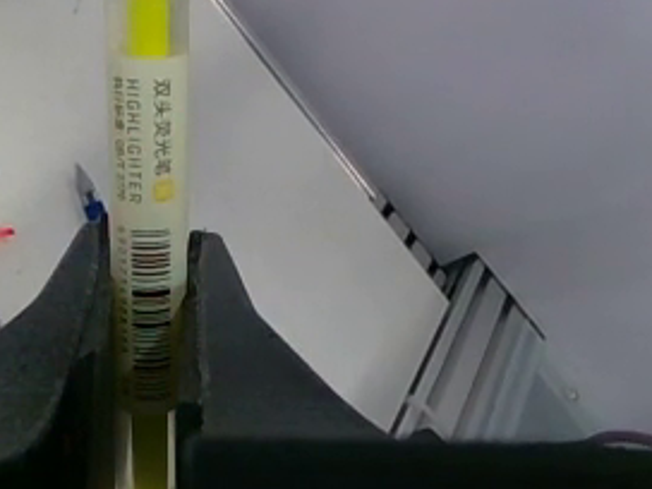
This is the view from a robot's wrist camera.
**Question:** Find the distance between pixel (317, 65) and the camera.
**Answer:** Around 74.1 cm

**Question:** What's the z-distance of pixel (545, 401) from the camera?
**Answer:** Around 77.1 cm

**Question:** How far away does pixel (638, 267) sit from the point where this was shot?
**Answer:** Around 74.1 cm

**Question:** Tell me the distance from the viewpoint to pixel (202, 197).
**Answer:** Around 57.8 cm

